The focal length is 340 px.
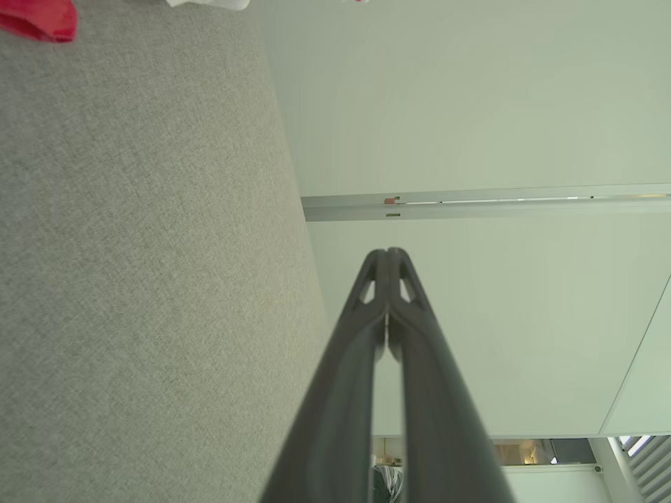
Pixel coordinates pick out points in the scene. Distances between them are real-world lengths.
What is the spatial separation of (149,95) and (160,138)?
2.5 cm

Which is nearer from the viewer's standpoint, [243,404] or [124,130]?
[124,130]

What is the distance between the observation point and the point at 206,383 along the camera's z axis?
0.259 meters

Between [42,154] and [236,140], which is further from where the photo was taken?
[236,140]

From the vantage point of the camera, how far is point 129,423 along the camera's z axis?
19.9 cm

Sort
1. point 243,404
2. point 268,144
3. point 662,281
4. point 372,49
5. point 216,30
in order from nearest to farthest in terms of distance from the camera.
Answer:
1. point 216,30
2. point 243,404
3. point 268,144
4. point 372,49
5. point 662,281

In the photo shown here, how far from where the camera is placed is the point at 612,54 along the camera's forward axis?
516 mm

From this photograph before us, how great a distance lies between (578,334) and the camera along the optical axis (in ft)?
2.859

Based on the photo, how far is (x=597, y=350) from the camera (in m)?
0.891

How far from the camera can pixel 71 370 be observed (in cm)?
16.8

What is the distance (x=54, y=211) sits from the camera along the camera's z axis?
0.514 ft

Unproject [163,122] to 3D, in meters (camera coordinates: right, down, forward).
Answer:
(-0.104, -0.079, 0.215)

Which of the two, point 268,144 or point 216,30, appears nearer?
point 216,30

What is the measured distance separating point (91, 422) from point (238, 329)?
13.0 cm

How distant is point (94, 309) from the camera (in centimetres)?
17.7

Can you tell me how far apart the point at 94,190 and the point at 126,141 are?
3.3cm

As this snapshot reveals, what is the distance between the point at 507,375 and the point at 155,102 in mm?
1131

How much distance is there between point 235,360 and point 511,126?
2.113ft

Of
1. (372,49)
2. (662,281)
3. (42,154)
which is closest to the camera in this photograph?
(42,154)

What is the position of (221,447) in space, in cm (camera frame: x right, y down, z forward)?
(-8.9, 15.4, 27.8)

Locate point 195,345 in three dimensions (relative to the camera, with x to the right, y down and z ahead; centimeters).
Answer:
(-9.6, 6.5, 24.8)

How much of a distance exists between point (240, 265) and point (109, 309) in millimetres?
124

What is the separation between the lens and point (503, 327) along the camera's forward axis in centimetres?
91.1
